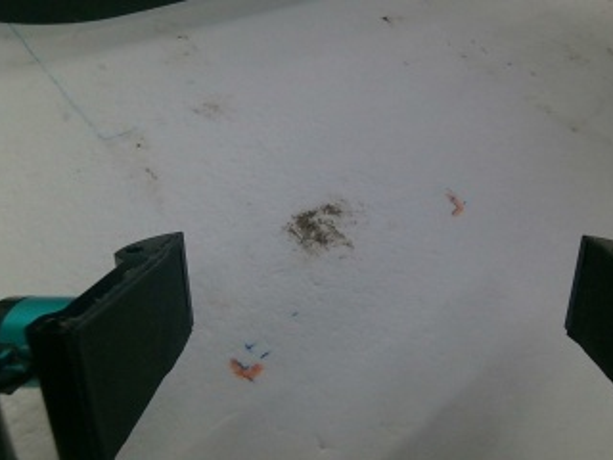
How far does the camera sit from the spot at pixel (495, 363)? No need to be exact.
roughly 5 inches
What's the depth to the spot at pixel (384, 313)? No need to be exact.
roughly 5 inches
In this image, which is closer: the spot at pixel (476, 275) or the spot at pixel (73, 115)?
the spot at pixel (476, 275)
The spot at pixel (83, 275) is how far from the camera? No need to be exact.
roughly 5 inches
At what distance from the camera does the spot at pixel (135, 213) appear? No need to be exact.
roughly 6 inches
Estimate the distance between the camera and the spot at pixel (441, 345). No need to be exact.
roughly 5 inches
